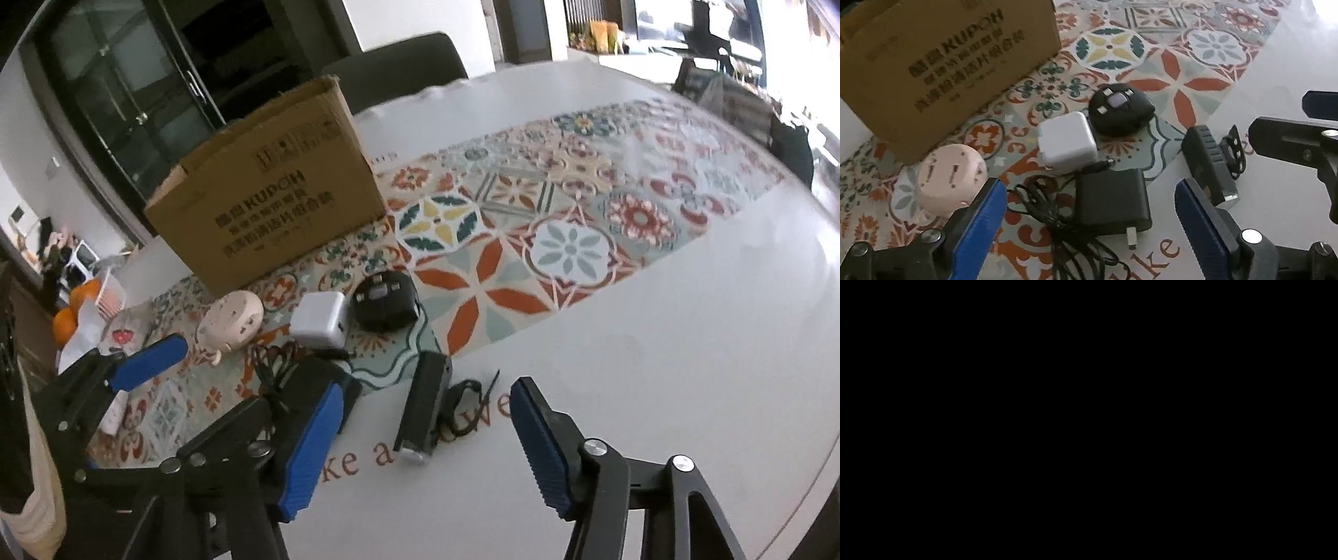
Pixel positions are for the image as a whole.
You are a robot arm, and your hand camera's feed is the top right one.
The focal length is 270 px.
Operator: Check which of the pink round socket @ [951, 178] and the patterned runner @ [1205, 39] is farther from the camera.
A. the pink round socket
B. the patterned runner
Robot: B.
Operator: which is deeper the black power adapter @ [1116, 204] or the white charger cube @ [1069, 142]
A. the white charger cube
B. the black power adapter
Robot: A.
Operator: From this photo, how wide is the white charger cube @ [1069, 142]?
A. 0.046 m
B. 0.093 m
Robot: A.
